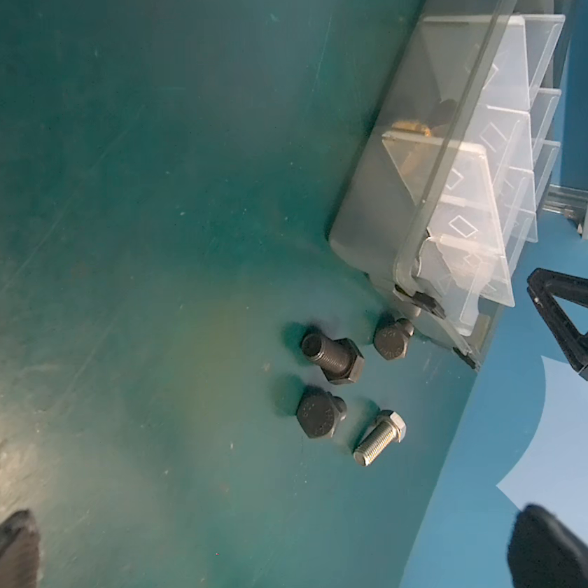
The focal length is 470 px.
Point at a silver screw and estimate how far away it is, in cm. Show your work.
Position in the image: (391, 429)
Edge pixels: (364, 465), (398, 415)
Size in pixels = sqrt((398 - 364)^2 + (465 - 415)^2) = 60 px
Actual size ≈ 4.6 cm
Distance from the camera = focal length * actual size / size in pixels = 470 * 4.6 / 60 = 36.0 cm
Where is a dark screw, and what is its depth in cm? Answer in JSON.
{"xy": [320, 409], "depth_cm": 27.0}
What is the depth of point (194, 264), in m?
0.17
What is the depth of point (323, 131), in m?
0.21
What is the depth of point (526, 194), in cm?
36.0
